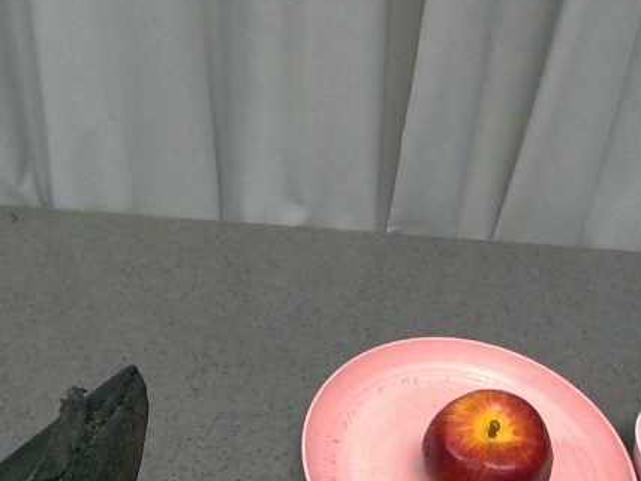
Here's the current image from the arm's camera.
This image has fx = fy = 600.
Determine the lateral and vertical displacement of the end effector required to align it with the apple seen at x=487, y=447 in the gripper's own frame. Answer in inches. right: 3.2in, down: 7.9in
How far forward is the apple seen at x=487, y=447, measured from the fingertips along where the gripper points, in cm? approx. 18.1cm
